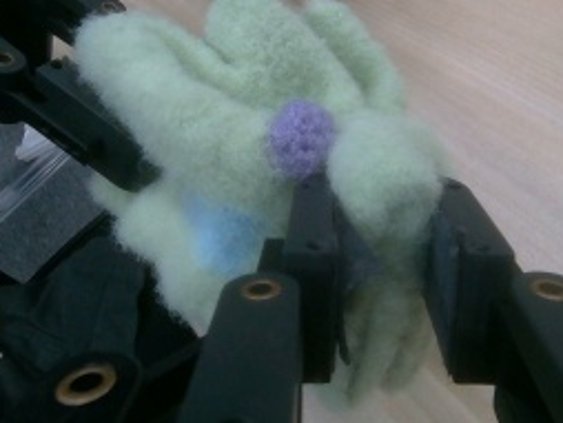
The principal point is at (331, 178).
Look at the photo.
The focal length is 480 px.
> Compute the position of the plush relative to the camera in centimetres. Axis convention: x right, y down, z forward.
(-1.5, -1.5, 9.9)
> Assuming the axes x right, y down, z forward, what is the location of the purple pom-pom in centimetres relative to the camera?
(-0.5, -0.8, 9.0)
